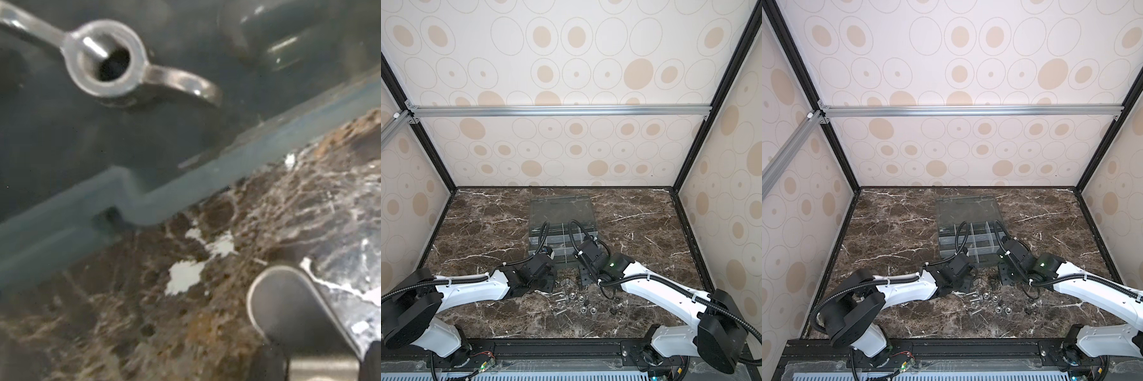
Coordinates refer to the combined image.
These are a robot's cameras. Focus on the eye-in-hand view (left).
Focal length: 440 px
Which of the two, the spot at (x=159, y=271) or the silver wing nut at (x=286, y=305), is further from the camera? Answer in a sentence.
The spot at (x=159, y=271), it's more distant.
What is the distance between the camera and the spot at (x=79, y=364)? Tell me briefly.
Approximately 134 mm.
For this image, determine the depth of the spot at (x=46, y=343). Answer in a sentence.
I'd say 135 mm.
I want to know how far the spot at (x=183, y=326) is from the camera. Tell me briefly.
Estimated at 131 mm.
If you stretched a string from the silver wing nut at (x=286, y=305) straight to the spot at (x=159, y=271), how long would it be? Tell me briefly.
Estimated: 43 mm.
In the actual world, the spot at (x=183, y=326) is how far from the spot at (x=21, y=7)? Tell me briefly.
Straight line: 90 mm.
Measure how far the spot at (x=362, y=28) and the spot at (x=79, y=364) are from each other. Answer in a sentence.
I get 114 mm.
